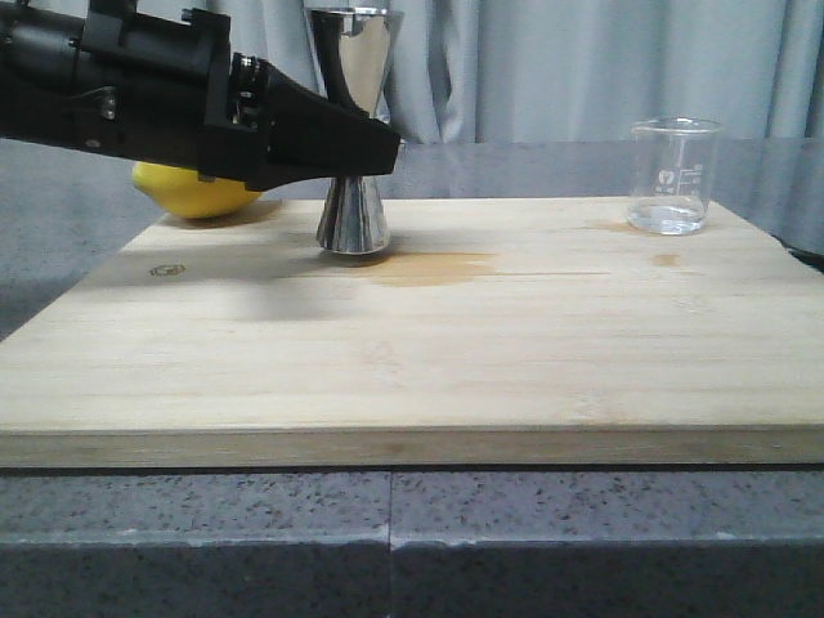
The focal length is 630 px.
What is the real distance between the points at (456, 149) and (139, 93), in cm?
53.2
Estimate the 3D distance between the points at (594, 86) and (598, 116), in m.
0.03
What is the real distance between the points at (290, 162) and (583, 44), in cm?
53.8
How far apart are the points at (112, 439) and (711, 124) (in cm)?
75.9
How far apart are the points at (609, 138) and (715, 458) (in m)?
0.62
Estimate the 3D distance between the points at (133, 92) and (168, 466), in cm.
15.6
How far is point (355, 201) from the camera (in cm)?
32.5
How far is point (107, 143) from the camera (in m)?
0.27
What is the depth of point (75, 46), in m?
0.26
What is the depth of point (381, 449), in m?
0.20
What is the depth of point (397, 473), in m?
0.21
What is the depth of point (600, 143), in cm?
75.5
